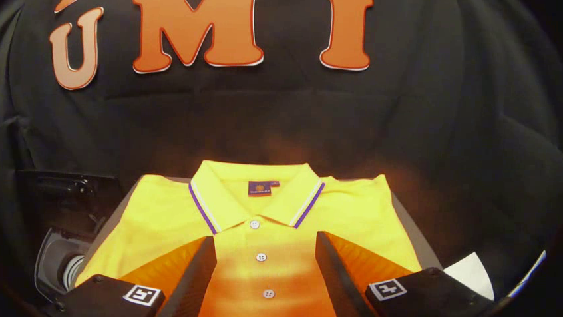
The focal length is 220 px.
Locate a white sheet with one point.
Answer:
[471, 274]

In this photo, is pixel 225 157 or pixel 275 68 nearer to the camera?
pixel 275 68

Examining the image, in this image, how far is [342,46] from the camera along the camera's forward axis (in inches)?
21.70

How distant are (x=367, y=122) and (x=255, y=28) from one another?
0.491 m

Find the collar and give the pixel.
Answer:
(256,197)

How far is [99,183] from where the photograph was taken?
316 millimetres

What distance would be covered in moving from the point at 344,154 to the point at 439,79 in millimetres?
522

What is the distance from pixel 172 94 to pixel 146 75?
112mm

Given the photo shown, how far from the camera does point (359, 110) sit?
2.198ft

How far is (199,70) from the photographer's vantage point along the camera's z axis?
54.6cm

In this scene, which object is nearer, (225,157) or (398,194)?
(225,157)

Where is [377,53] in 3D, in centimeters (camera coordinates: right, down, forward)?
(31.2, -37.4, 56.7)

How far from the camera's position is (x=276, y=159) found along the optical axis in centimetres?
74.6

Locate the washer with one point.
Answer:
[62,261]

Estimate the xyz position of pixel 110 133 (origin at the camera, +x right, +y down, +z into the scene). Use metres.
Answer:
(-0.620, -0.100, 0.610)

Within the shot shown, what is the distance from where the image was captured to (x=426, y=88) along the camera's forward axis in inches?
24.99

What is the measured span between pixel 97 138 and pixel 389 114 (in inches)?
42.71

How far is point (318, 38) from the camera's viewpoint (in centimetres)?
53.2

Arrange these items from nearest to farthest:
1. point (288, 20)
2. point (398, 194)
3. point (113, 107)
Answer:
point (288, 20)
point (113, 107)
point (398, 194)

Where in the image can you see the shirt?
(258, 236)

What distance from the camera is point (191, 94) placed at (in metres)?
0.584
